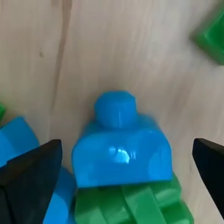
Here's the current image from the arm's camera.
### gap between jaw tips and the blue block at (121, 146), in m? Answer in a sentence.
The blue block at (121, 146) is located 0.005 metres from the end effector's fingertips.

